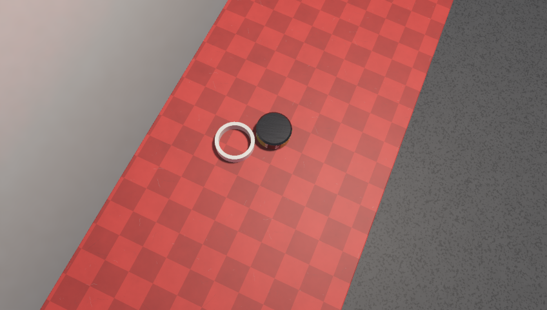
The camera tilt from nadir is 19°.
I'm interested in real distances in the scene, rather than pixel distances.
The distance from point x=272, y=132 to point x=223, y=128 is 12 centimeters.
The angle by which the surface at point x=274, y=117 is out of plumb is 90°.
